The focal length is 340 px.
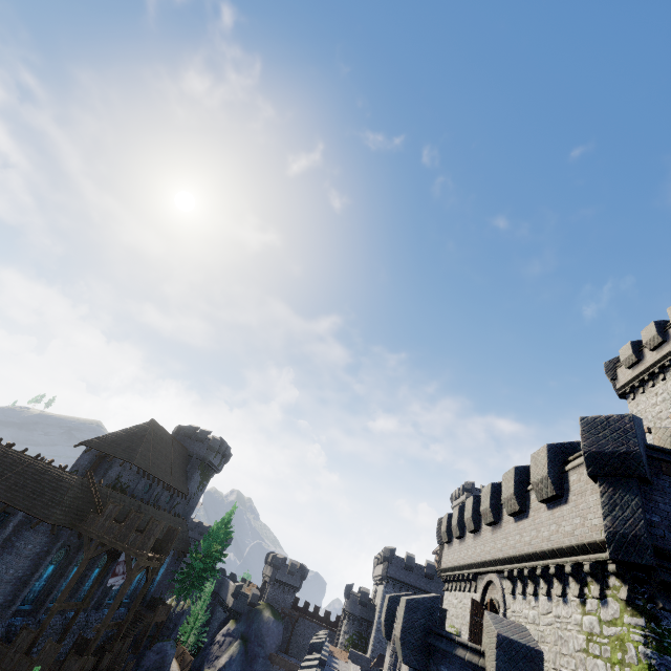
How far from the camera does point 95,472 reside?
38.0m

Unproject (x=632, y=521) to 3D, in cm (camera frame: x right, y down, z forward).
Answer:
(766, 480, 865)

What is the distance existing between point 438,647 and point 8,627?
29821 millimetres

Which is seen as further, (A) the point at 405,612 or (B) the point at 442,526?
(B) the point at 442,526

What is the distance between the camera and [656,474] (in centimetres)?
933

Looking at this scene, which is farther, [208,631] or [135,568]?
[208,631]

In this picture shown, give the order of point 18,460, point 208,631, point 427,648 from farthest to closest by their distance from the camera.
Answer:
point 208,631
point 18,460
point 427,648

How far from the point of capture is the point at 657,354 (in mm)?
23812

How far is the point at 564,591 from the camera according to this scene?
10.8 meters

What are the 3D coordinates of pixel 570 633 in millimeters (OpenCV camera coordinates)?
(7103, 9002, 10125)

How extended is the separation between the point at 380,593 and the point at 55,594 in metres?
41.0

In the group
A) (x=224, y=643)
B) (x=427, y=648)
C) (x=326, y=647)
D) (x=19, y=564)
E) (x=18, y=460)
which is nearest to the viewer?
(x=427, y=648)

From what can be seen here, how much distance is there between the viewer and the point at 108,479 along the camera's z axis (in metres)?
34.4

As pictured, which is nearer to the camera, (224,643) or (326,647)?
(326,647)

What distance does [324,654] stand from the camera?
31.3m

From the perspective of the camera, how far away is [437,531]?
26.3 meters

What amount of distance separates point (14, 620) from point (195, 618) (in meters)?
35.7

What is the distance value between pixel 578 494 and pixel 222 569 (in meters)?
80.8

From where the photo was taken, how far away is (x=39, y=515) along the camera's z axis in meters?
24.2

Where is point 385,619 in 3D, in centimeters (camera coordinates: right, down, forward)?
(261, 1486, 1758)

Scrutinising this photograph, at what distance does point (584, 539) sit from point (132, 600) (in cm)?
4561

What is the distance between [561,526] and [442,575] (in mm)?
16531

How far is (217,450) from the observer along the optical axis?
5238cm
